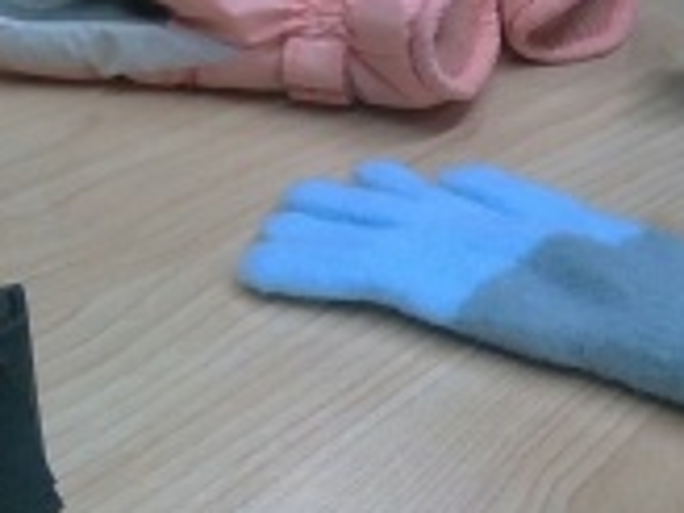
<question>Estimate, in the real 3D scene, the distance from point 681,294 to point 661,369.
(A) 2.6 cm
(B) 1.2 cm</question>
<answer>(A)</answer>
<question>Estimate, in the real 3D scene, the distance from point 540,431 to point 448,10.
(A) 16.3 cm
(B) 8.5 cm
(C) 31.2 cm</question>
<answer>(A)</answer>
<question>Estimate, in the real 3D scene, the distance from point 465,173 to point 348,410.
(A) 4.7 cm
(B) 10.0 cm</question>
<answer>(B)</answer>
<question>Of point 348,123 and point 681,294, which one is farther from the camera?
(A) point 348,123
(B) point 681,294</question>
<answer>(A)</answer>
<question>Who's closer to the camera, point 448,10 or point 661,369?
(A) point 661,369
(B) point 448,10</question>
<answer>(A)</answer>
<question>What is the distance between the camera and point 348,410?
(A) 19.4 cm
(B) 12.7 cm
(C) 8.3 cm
(D) 5.4 cm</question>
<answer>(A)</answer>
<question>Depth to point 465,173, please.
(A) 58.5 cm
(B) 128.1 cm
(C) 26.7 cm
(D) 280.6 cm</question>
<answer>(C)</answer>
<question>I'd like the distance from the camera to point 540,431.
(A) 9.7 cm
(B) 18.9 cm
(C) 5.0 cm
(D) 2.6 cm</question>
<answer>(B)</answer>
